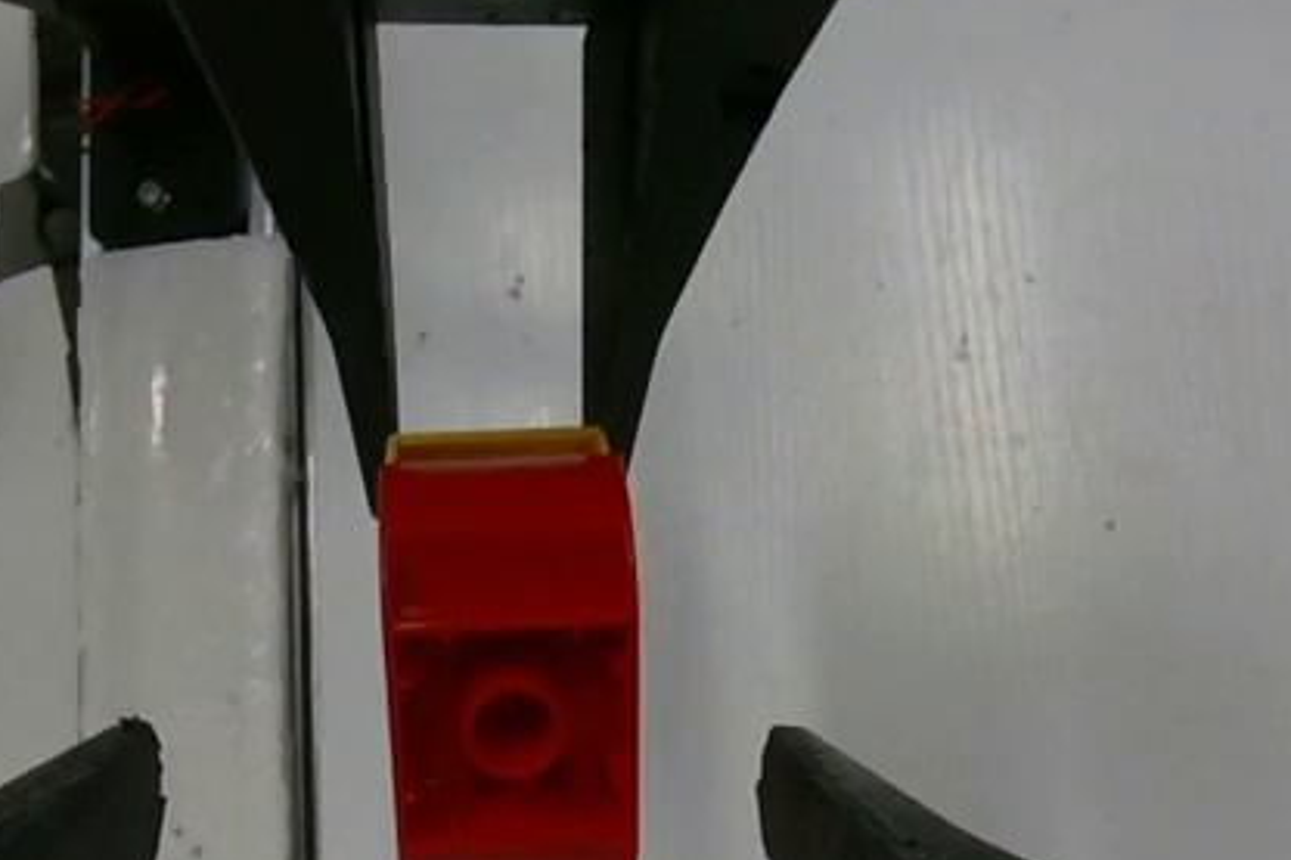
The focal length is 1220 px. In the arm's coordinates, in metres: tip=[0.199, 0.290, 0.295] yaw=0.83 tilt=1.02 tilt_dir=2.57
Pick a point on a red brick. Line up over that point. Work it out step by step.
Red brick: at (510, 684)
Spot straight below the gripper: (470, 750)
Gap right in the picture ≈ 0.006 m
Gap up in the picture ≈ 0.008 m
Picture right, in the arm's axes = (cos(yaw), sin(yaw)) = (cos(0.83), sin(0.83)) = (0.675, 0.738)
Picture up, in the arm's axes = (-sin(yaw), cos(yaw)) = (-0.738, 0.675)
Move = gap right × picture right + gap up × picture up = 0.006 × (0.675, 0.738) + 0.008 × (-0.738, 0.675) = (-0.002, 0.010) m
Goal = tip + move = (0.199, 0.290) + (-0.002, 0.010) = (0.197, 0.300) m
Length of the move = √((-0.002)² + 0.010²) = 0.010 m
Lined up already (within 0.02 m)? 0.010 < 0.02, so yes
